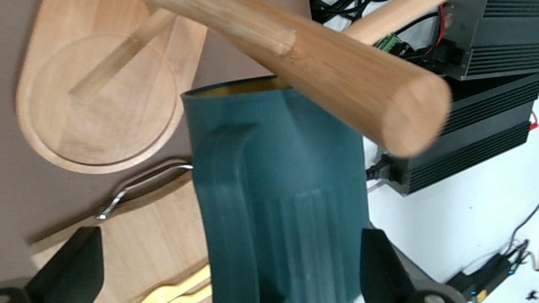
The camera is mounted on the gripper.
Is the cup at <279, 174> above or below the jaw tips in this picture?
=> The cup at <279, 174> appears above the jaw tips in the picture.
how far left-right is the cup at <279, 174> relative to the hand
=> 0.018 m to the right or so.
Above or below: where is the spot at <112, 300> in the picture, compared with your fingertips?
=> In the picture, the spot at <112, 300> is below the fingertips.
